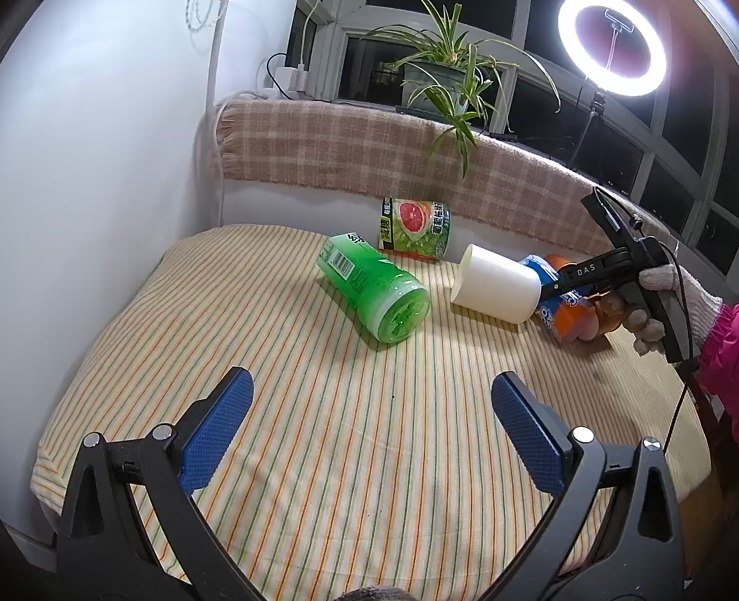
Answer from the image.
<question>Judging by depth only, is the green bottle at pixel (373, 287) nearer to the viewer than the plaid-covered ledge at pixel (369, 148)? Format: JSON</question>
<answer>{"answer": true}</answer>
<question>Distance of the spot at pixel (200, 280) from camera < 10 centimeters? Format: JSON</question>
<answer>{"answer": false}</answer>
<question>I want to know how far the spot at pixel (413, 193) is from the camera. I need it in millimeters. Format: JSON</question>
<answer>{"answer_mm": 410}</answer>
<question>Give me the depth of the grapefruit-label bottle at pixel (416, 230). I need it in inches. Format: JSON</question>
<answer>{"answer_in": 14.7}</answer>
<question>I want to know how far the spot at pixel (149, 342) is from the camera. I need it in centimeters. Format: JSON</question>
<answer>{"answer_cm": 21.0}</answer>
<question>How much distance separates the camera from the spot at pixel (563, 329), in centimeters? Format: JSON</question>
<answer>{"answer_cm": 29.1}</answer>
